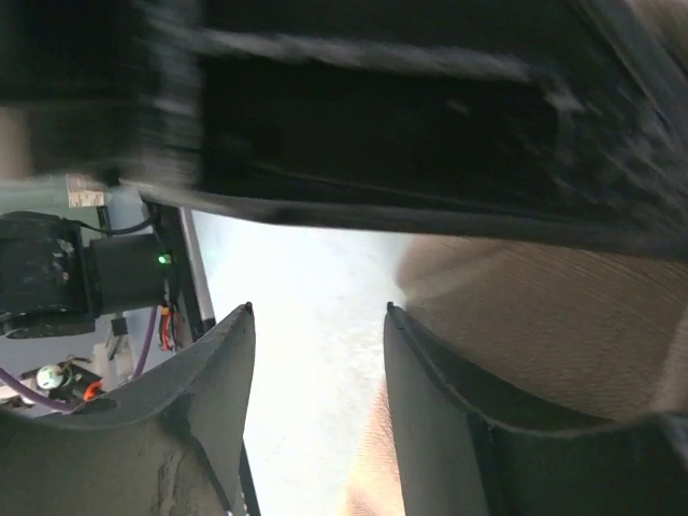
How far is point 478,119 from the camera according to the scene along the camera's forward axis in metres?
0.07

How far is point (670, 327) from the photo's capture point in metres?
0.09

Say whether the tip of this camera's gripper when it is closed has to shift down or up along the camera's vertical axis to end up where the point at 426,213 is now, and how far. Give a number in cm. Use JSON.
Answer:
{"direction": "up", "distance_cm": 2.4}

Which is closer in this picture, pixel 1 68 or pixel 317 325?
pixel 1 68

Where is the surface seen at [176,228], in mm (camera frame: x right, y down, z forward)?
(-138, -24, 377)

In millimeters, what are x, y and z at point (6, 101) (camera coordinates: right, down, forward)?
(-45, -21, 60)

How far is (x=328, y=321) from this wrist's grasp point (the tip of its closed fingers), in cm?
4.7

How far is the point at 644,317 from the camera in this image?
9.0cm

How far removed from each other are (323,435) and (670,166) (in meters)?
0.18

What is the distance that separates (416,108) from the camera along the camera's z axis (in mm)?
72

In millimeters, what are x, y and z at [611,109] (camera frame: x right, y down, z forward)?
(37, -21, 66)

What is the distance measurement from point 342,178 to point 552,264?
0.06 meters

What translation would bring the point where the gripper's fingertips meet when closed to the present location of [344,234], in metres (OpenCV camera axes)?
(0.008, -0.026, 0.027)

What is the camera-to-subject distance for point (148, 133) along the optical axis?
71mm

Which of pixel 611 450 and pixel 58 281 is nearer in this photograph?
pixel 611 450

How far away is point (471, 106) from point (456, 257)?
0.07 meters

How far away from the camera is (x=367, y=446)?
0.18 metres

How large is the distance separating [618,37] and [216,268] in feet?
0.93

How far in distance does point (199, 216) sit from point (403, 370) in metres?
0.26

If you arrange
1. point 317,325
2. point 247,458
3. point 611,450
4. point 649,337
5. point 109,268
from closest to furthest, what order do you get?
1. point 611,450
2. point 649,337
3. point 317,325
4. point 247,458
5. point 109,268

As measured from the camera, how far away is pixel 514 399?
7.7 cm

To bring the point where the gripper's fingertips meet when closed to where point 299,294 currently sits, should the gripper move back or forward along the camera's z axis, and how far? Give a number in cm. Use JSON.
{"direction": "forward", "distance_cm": 6.6}

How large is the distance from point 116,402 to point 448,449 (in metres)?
0.05

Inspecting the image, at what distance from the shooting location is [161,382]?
0.08 meters

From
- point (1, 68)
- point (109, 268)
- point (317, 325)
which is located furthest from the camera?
point (109, 268)

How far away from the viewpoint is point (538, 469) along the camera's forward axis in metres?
0.05

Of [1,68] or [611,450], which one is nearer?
[611,450]
